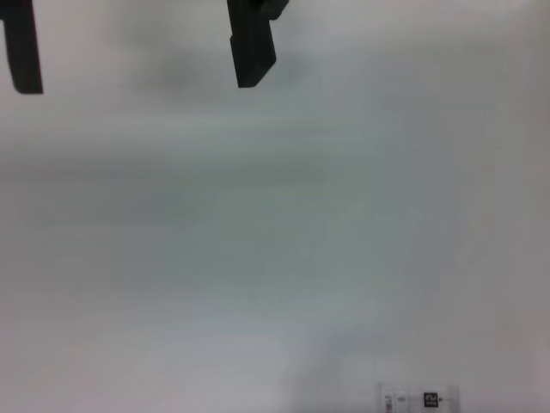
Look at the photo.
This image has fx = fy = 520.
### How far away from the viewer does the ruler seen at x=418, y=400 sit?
8.1 in

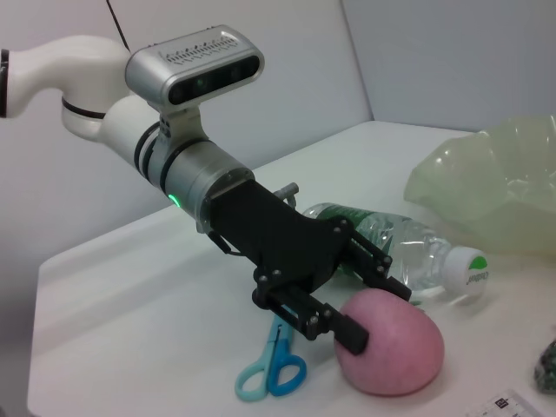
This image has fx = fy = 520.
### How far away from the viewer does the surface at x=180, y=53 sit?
13.3 in

